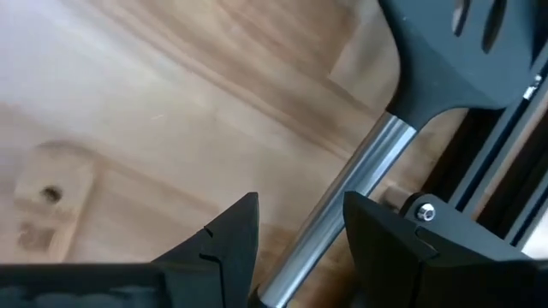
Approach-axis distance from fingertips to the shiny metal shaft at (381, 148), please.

Roughly 2.3 centimeters ahead of the tips.

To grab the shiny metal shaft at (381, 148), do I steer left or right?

Right, I think.

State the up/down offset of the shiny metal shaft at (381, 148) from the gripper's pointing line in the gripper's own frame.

Go 1.4 centimeters up.

